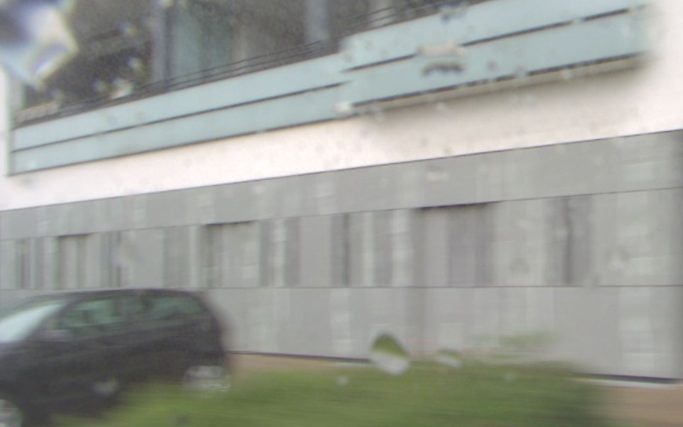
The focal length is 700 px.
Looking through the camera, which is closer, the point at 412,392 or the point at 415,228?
the point at 412,392

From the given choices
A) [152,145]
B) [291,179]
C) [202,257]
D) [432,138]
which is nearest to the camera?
[432,138]

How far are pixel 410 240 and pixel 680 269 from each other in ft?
14.4

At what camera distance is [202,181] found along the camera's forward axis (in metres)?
15.0

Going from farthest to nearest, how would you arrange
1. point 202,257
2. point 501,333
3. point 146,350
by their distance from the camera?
point 202,257 → point 501,333 → point 146,350

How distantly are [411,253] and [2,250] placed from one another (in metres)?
13.3

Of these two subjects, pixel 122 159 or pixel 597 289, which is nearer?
pixel 597 289

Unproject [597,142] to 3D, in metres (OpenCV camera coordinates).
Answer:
(3.59, -0.98, 9.46)

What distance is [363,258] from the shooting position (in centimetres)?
1210

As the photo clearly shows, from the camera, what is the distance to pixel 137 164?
16.5 metres

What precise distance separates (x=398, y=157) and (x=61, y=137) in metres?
10.5

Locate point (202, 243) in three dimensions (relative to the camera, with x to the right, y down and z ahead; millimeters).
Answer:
(-2779, 625, 14926)

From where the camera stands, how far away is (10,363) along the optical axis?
7.25 meters

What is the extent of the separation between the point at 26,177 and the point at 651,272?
53.4ft

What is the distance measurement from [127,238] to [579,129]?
1078 cm

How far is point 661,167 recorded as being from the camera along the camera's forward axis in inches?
349

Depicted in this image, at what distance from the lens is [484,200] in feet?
34.8

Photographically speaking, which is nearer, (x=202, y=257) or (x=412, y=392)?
(x=412, y=392)

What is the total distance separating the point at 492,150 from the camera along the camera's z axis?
10.6m

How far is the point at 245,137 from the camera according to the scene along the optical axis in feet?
46.6

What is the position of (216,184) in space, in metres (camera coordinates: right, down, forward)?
(-2.44, -0.54, 14.74)

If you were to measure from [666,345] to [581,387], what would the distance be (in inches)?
150

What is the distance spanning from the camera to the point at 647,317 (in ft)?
28.8
